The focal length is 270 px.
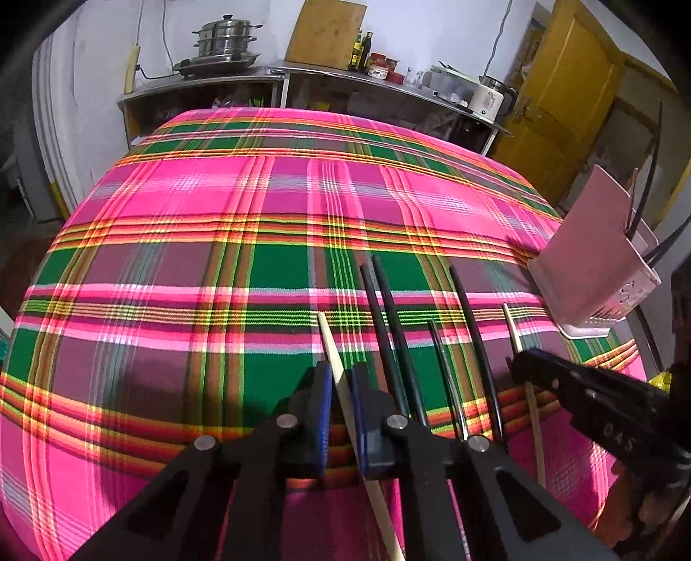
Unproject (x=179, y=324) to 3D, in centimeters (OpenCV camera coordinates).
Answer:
(-8.7, 1.2, 12.3)

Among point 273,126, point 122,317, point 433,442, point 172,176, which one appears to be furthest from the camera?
point 273,126

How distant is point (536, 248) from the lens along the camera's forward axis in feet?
0.858

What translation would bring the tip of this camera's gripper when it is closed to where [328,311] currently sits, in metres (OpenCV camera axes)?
(-0.008, -0.029, 0.018)

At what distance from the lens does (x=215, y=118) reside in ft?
1.011

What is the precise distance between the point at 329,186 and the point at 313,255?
92mm

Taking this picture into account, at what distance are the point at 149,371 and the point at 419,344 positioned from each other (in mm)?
149

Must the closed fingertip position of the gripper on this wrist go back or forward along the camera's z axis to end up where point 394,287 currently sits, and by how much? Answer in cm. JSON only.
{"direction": "forward", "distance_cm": 3.8}

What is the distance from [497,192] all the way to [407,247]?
26.7 centimetres

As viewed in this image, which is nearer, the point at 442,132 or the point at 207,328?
the point at 207,328

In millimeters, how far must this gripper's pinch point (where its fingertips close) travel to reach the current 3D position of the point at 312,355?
17

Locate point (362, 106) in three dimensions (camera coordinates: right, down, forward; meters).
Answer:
(0.105, -1.050, 1.139)

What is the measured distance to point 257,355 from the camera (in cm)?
12.5

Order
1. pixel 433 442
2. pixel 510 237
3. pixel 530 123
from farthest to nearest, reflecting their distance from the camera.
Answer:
1. pixel 530 123
2. pixel 510 237
3. pixel 433 442

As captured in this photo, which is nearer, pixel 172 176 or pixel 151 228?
pixel 151 228

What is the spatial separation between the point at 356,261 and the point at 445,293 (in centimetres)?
6.6

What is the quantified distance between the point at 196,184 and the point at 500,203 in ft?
1.211

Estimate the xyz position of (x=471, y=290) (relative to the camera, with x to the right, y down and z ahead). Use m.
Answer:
(0.098, -0.008, 0.184)

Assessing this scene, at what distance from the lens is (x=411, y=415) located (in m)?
0.124

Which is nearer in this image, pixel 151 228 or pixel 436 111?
pixel 151 228

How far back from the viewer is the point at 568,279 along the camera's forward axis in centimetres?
18.2

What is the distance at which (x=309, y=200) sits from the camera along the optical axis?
20.2 centimetres

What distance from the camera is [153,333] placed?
0.378 ft

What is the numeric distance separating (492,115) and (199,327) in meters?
1.431

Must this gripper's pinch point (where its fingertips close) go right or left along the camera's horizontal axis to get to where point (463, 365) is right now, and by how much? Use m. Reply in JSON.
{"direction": "right", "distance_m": 0.073}

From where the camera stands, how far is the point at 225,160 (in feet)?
0.734

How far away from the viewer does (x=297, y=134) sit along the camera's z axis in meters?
0.291
